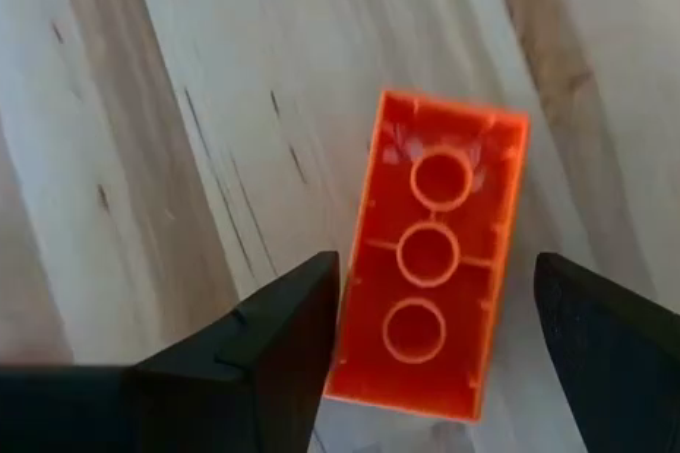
Q1. Say how far the tool tip is from the red-orange block located at <420, 285>.
A1. 1.7cm.

